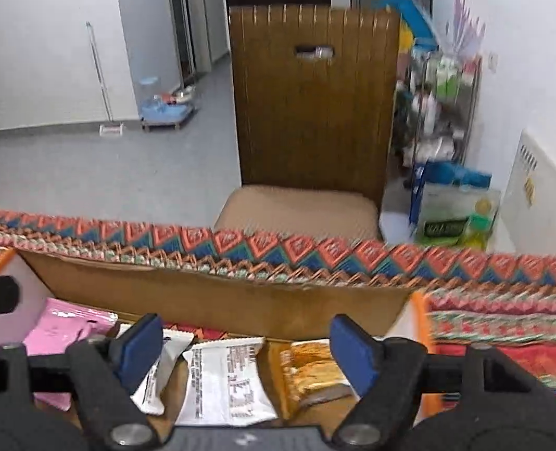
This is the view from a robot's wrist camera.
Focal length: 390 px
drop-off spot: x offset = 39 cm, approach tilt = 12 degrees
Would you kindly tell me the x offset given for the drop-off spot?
39 cm
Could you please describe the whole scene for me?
An open cardboard box holding several packets, including pink, white and gold ones, sits on a table with a colourful patterned cloth. A brown chair with a tall back stands on the far side of the table. Behind it are a grey floor, pale walls and a shelf crowded with household items.
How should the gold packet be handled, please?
Grip it gently to avoid crushing it.
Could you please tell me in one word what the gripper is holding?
Nothing
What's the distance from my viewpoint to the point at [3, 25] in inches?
About 83.3 inches.
